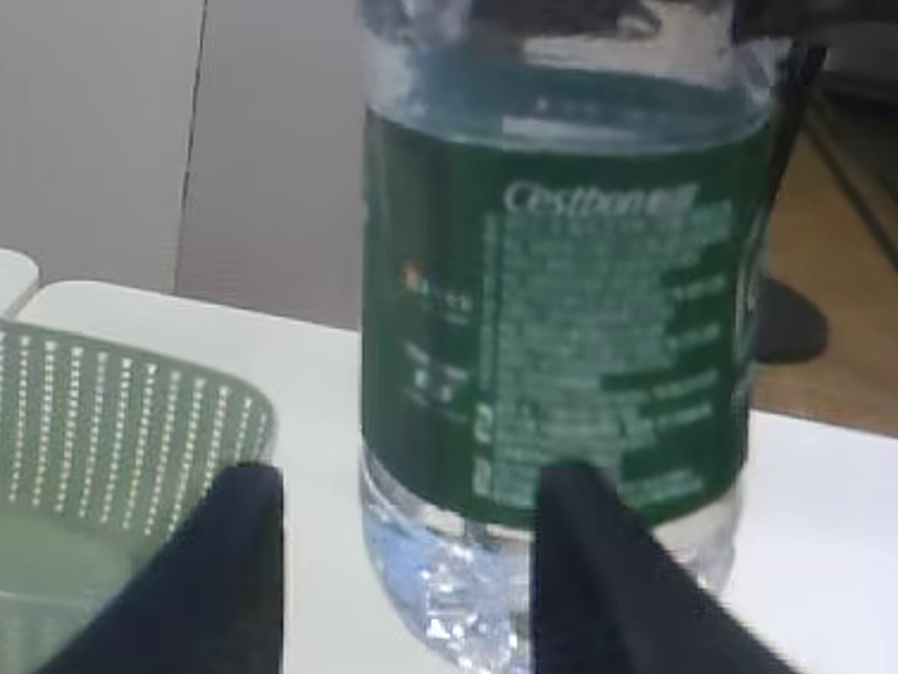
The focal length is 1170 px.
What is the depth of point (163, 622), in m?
0.09
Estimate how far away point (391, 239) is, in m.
0.18
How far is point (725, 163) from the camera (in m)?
0.17
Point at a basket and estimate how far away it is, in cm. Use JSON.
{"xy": [98, 441], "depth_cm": 51.5}
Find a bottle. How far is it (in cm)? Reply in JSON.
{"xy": [565, 182], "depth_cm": 16.4}
